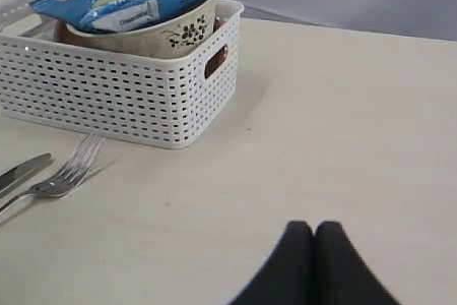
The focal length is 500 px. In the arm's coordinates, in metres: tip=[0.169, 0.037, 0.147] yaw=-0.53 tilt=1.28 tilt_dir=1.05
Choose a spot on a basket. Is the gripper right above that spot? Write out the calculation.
Basket: at (118, 80)
Spot straight below the gripper: below the image
Gap right in the image ≈ -0.146 m
Gap up in the image ≈ 0.274 m
Image right, in the arm's axes = (cos(yaw), sin(yaw)) = (cos(-0.53), sin(-0.53)) = (0.863, -0.506)
Image up, in the arm's axes = (-sin(yaw), cos(yaw)) = (0.506, 0.863)
Move = gap right × image right + gap up × image up = -0.146 × (0.863, -0.506) + 0.274 × (0.506, 0.863) = (0.013, 0.310) m
Goal = tip + move = (0.169, 0.037) + (0.013, 0.310) = (0.182, 0.347) m
Distance to move = √(0.013² + 0.310²) = 0.310 m
Lined up (within 0.02 m)? 0.310 ≥ 0.02, so no
